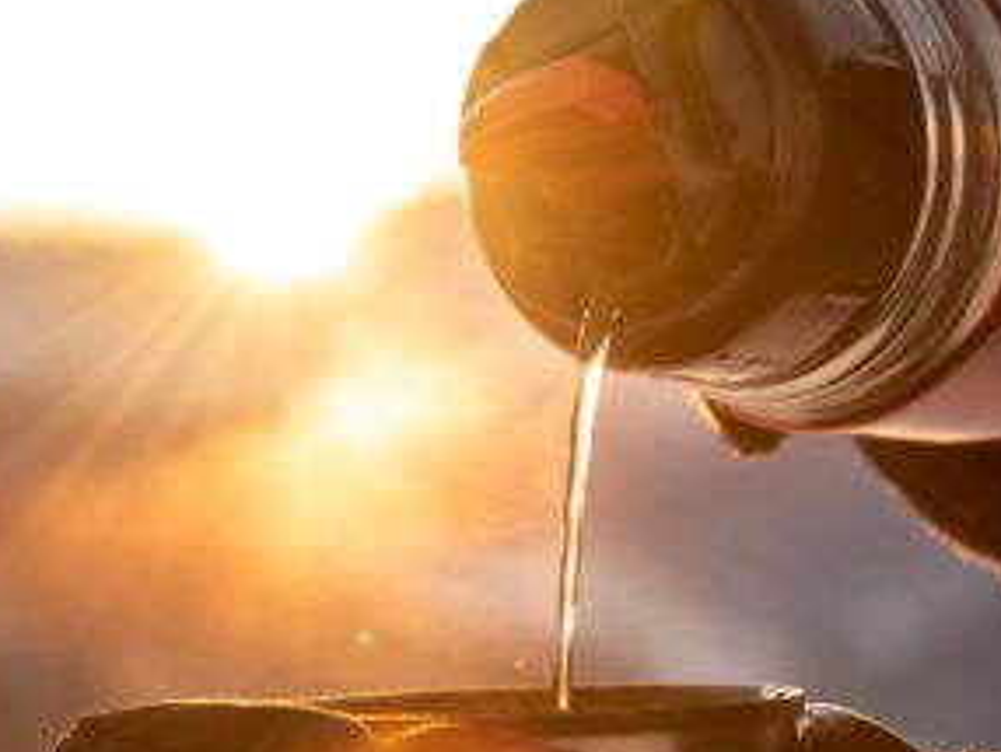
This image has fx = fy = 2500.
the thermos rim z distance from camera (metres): 0.400
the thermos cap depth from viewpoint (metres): 0.370
